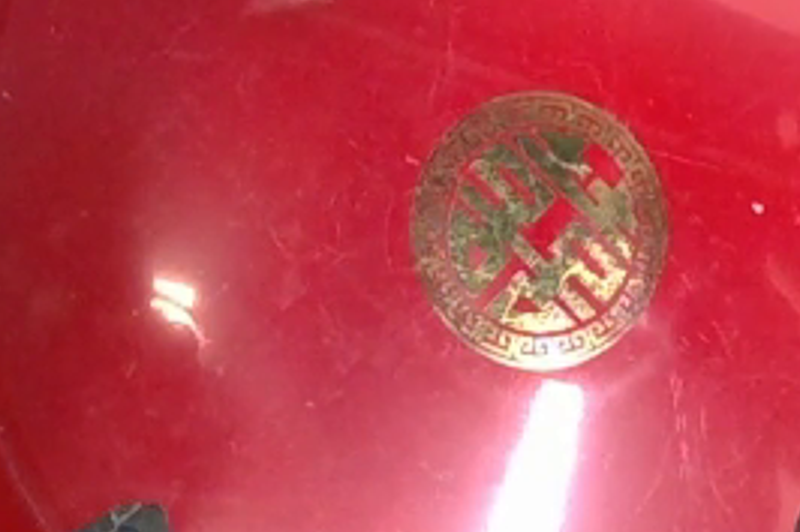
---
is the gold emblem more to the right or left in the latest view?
Right
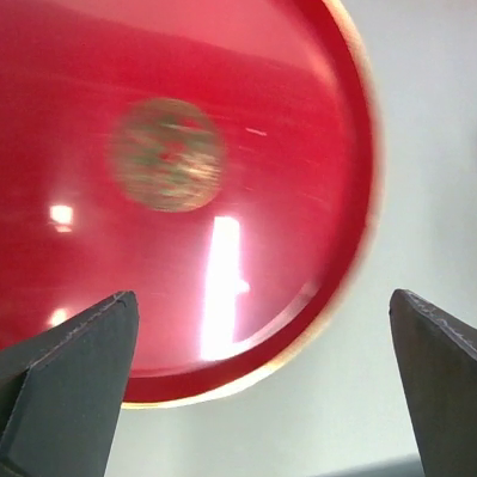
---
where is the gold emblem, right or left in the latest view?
Left
